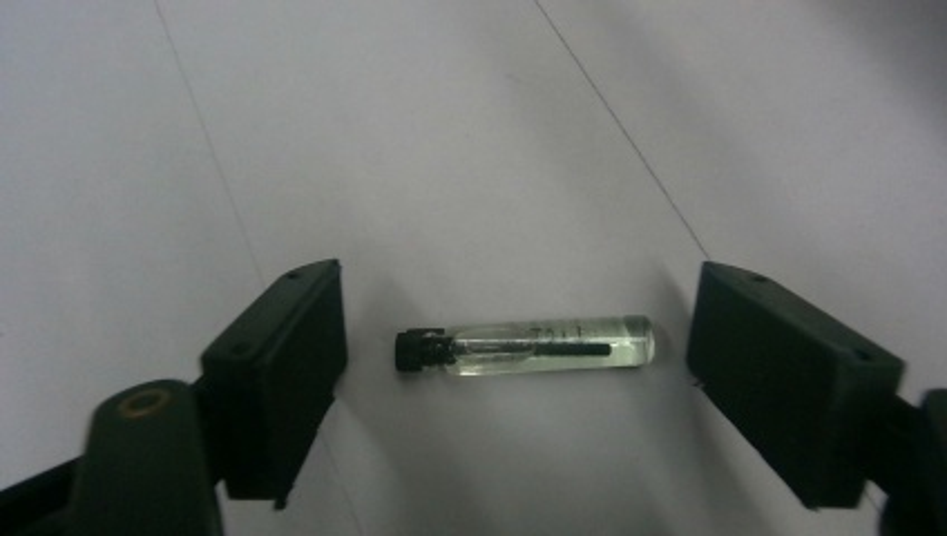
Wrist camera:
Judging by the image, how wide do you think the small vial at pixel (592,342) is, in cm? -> 1.1 cm
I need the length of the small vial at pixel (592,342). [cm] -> 5.3 cm
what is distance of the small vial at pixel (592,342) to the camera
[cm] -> 10.0 cm
